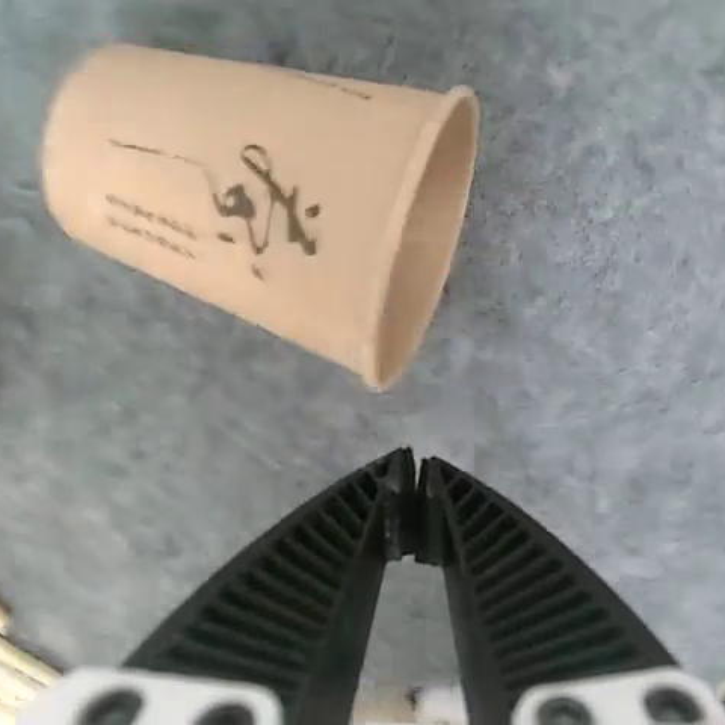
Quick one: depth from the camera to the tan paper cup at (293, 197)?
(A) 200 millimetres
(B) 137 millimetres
(B) 137 millimetres

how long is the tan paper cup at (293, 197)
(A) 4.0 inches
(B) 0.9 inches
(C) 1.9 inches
(A) 4.0 inches

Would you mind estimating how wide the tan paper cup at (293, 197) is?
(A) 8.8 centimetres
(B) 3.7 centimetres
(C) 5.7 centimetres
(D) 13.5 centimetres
(C) 5.7 centimetres

